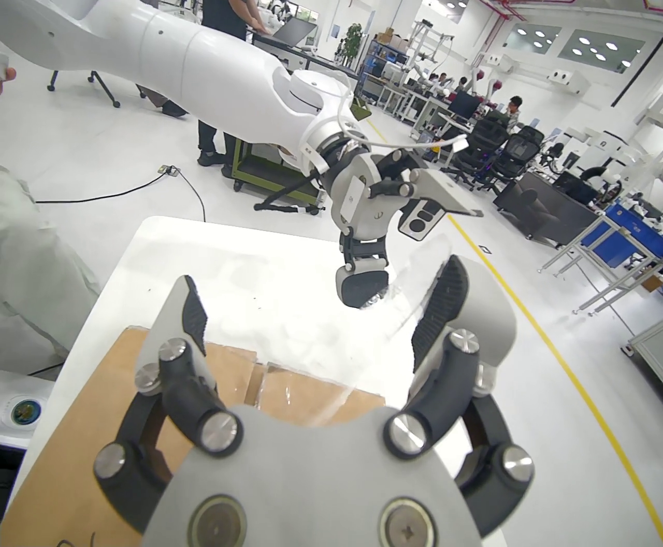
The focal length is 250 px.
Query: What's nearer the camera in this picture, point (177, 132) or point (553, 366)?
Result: point (553, 366)
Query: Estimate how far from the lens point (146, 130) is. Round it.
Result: about 1.8 m
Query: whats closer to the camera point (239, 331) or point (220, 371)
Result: point (220, 371)
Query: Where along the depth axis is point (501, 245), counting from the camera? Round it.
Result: about 2.5 m
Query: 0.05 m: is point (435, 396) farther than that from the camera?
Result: yes
